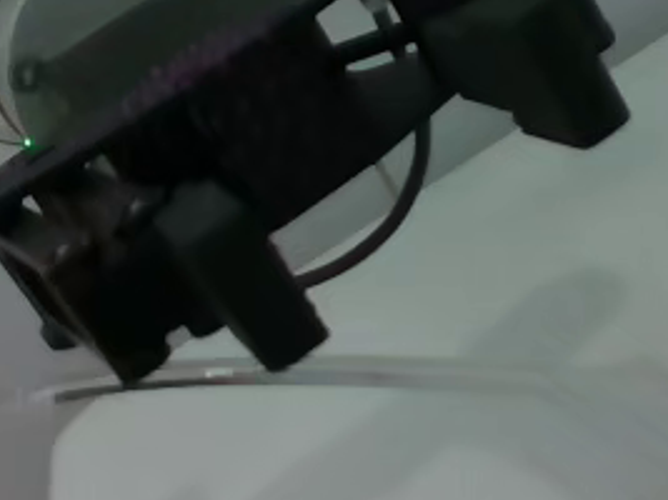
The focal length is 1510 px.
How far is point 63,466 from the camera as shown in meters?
0.703

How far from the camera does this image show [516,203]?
69.0cm

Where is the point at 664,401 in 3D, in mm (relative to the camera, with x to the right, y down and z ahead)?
(108, 50, 500)

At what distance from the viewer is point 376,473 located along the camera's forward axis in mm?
557

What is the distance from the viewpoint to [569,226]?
0.646 metres

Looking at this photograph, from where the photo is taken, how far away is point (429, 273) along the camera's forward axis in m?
0.680

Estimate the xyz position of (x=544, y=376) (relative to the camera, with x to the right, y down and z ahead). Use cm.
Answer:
(7.6, 4.6, 55.2)

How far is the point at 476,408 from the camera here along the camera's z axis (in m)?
0.557

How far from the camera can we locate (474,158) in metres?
0.755

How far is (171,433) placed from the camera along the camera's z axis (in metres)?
0.677

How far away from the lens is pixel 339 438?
1.953ft

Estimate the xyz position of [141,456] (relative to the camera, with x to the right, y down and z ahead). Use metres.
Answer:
(-0.083, 0.089, 0.672)
